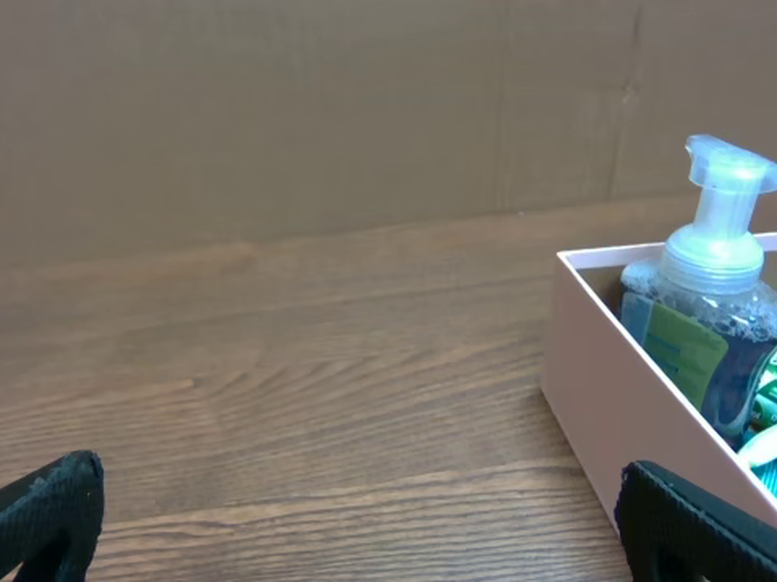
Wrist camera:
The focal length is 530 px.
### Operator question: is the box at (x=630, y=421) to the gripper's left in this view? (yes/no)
No

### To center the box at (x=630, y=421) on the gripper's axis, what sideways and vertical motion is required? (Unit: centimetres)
The sideways and vertical offset from the gripper's axis to the box at (x=630, y=421) is 12.0 centimetres to the right and 8.3 centimetres down.

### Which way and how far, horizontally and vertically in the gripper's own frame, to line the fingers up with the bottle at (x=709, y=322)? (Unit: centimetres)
You'd move 16.5 centimetres to the right and 5.0 centimetres down.

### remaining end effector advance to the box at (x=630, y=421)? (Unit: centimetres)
11.5 centimetres along the approach axis.

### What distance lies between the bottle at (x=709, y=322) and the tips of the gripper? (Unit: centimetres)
Something like 22.7 centimetres.

